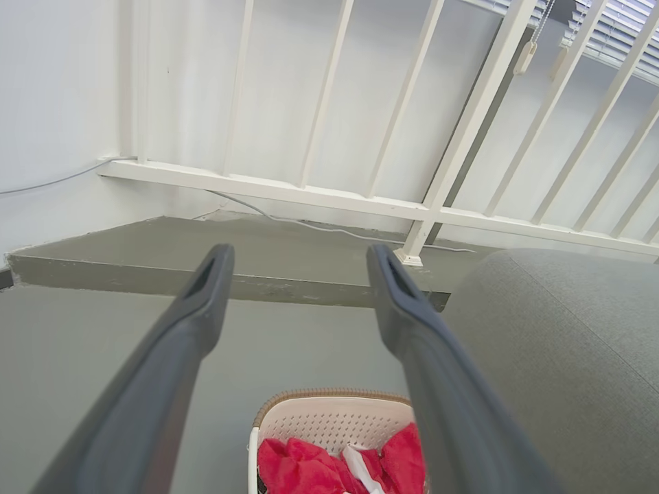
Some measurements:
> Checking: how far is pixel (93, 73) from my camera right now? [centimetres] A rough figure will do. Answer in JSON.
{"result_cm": 58}
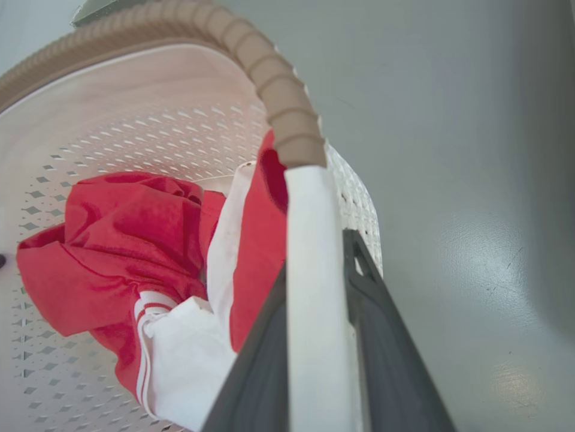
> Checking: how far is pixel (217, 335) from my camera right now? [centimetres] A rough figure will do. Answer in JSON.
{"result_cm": 19}
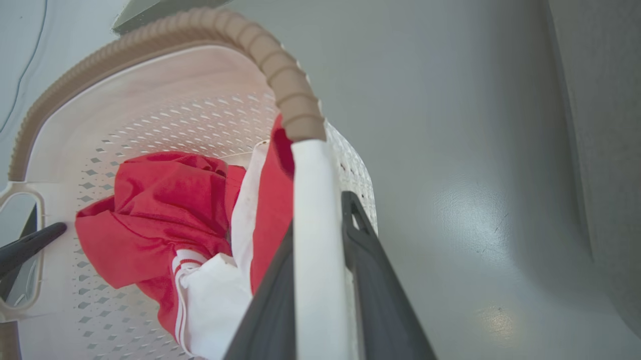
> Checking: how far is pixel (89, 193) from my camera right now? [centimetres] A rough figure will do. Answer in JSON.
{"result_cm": 22}
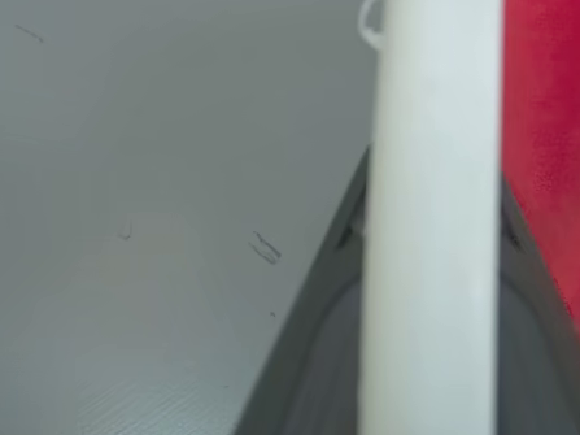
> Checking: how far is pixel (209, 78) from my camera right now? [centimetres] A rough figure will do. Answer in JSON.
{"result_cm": 27}
